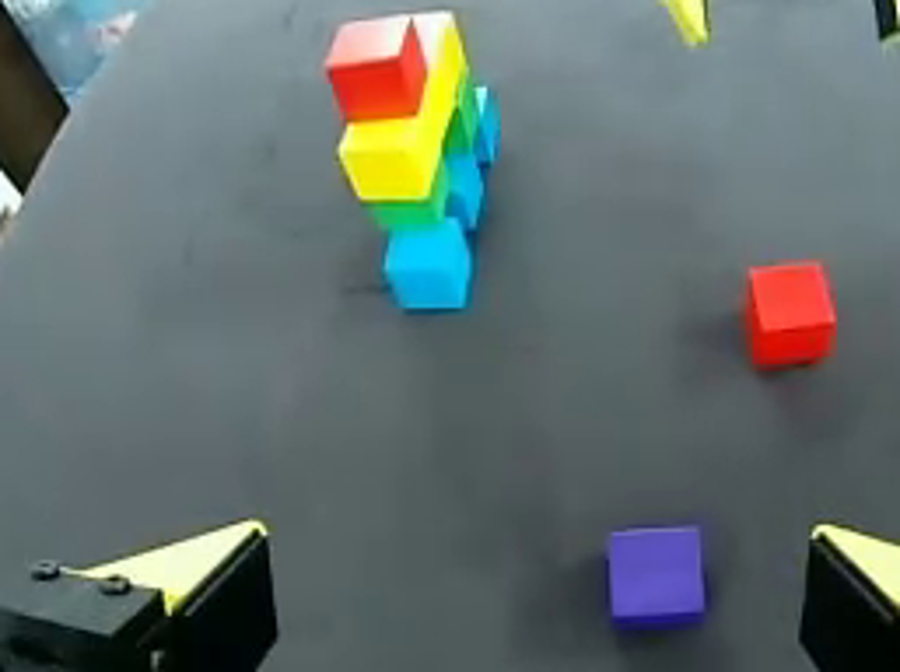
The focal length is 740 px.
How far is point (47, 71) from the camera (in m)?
1.67
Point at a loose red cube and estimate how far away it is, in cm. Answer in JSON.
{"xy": [786, 313], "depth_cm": 27.9}
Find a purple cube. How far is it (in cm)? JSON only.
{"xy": [656, 579], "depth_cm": 22.5}
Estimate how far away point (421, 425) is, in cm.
30.4
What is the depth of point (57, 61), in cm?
174.8
